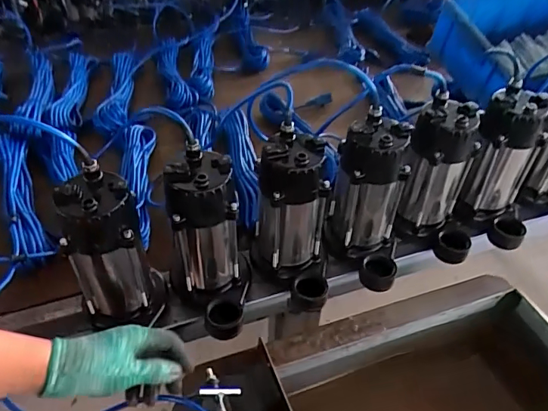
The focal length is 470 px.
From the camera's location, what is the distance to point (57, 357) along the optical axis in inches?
18.53

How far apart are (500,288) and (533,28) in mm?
837

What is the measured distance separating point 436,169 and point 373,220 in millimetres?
129

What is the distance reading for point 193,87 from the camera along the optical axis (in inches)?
48.21

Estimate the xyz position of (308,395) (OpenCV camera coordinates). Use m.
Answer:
(0.054, 0.294, 0.729)

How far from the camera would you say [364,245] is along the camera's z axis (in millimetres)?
783

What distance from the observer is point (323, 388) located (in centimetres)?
74.1

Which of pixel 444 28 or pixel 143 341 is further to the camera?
pixel 444 28

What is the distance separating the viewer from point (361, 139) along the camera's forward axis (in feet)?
2.209

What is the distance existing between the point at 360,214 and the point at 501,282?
0.853 feet

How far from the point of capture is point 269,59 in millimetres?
1338

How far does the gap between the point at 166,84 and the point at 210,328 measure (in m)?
0.776

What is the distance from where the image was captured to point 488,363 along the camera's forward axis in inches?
31.99

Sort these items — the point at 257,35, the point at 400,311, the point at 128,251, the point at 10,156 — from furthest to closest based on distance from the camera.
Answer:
the point at 257,35
the point at 10,156
the point at 400,311
the point at 128,251

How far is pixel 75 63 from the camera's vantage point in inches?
47.65

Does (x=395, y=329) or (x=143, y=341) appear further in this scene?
(x=395, y=329)

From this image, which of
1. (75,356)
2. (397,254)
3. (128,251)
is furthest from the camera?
(397,254)

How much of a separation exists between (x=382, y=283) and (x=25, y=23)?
4.197ft

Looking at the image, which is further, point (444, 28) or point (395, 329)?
point (444, 28)

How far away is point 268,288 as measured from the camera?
750 millimetres

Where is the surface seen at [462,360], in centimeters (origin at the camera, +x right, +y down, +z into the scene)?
(32.9, 27.2, 82.7)

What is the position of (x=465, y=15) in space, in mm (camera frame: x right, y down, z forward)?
(456, -453, 1128)

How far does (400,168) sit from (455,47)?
26.87 inches
